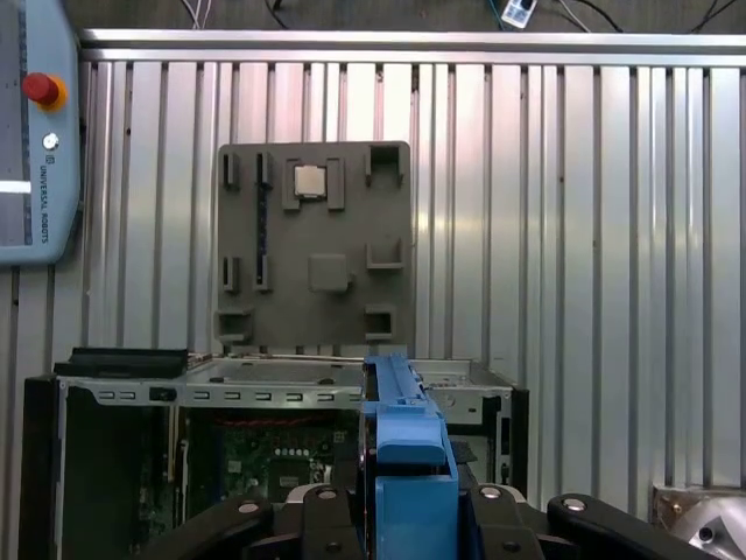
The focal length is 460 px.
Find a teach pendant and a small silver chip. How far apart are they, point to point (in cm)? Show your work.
Teach pendant: pixel (35, 140), depth ≈ 47.3 cm
Small silver chip: pixel (309, 180), depth ≈ 48.8 cm
Difference in the image plane ≈ 28.5 cm
Depth difference = 48.8 − 47.3 = 1.5 cm
Distance = √(difference in the image plane² + depth difference²) = √(28.5² + 1.5²) = 28.5 cm
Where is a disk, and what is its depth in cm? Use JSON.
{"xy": [408, 448], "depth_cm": 12.2}
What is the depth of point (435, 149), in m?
0.51
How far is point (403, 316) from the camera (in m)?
0.49
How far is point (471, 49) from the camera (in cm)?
51.3
